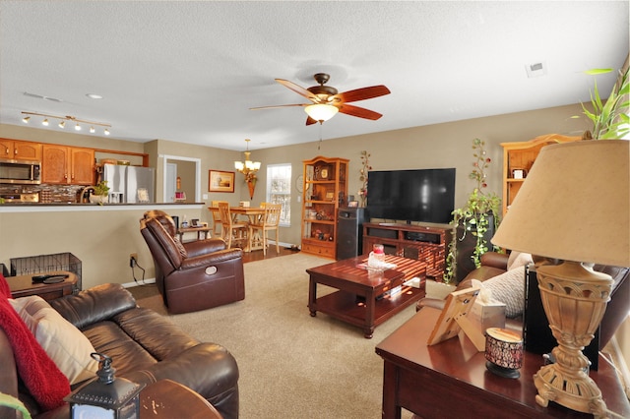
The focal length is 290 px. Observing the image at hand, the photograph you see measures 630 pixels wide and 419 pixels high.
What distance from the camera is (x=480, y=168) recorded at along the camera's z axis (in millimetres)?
4301

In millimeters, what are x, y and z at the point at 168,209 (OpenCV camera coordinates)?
(-2183, 7, 4336)

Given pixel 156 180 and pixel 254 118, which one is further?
pixel 156 180

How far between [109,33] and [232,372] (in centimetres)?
262

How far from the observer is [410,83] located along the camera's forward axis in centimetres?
309

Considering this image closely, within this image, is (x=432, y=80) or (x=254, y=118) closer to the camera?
(x=432, y=80)

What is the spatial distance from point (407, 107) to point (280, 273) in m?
3.04

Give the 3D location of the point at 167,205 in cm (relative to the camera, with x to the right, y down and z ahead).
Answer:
(-215, -6, 425)

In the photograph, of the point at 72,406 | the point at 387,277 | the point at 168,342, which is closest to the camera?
the point at 72,406

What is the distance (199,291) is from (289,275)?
1644 millimetres

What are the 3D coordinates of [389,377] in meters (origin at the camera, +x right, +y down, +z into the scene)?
(0.28, 0.62, 1.08)

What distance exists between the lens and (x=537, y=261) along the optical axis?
943 millimetres

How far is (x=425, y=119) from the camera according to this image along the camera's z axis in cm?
450

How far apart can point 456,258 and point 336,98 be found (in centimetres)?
283

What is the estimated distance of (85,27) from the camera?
2.18 meters

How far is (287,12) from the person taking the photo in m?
1.96

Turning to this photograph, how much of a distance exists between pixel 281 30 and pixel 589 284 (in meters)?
2.31

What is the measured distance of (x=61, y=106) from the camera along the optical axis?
13.5 ft

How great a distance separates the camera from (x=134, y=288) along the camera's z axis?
12.3 feet

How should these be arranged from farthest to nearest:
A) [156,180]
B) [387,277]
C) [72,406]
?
[156,180] → [387,277] → [72,406]

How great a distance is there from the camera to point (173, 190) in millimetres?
8125

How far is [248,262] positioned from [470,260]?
3.57 meters

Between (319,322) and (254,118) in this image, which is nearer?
(319,322)
